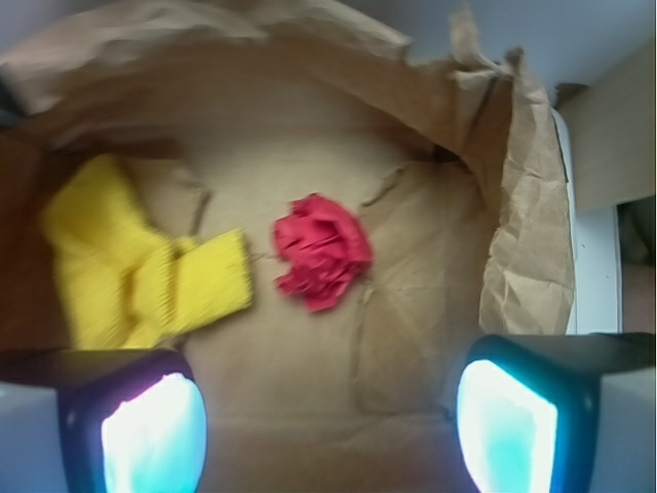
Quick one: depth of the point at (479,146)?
About 5.2 inches
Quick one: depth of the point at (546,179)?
About 4.0 inches
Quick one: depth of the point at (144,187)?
About 7.9 inches
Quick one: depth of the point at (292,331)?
About 7.9 inches
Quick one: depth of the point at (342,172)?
About 8.2 inches
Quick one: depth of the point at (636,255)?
About 8.5 inches
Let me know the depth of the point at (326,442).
About 7.7 inches
